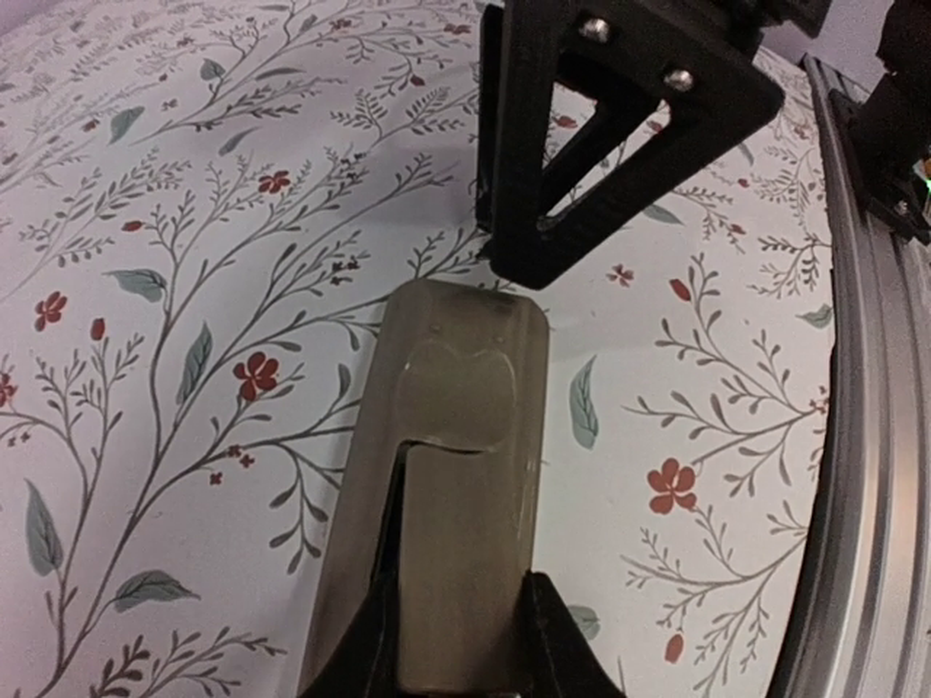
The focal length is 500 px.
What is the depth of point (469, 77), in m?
0.243
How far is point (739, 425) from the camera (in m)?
0.152
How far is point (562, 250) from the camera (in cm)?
11.7
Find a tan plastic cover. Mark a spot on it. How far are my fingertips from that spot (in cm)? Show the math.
Where the fingertips would meet: pixel (462, 593), depth ≈ 9.4 cm
Tan plastic cover: pixel (457, 374), depth ≈ 12.4 cm
Forward = object depth - fingertip depth = 12.4 - 9.4 = 3.0 cm
Right of the fingertips ≈ -0.1 cm
Down from the fingertips ≈ -4.4 cm
Distance = √(forward² + right² + down²) = √(3.0² + (-0.1)² + (-4.4)²) = 5.3 cm
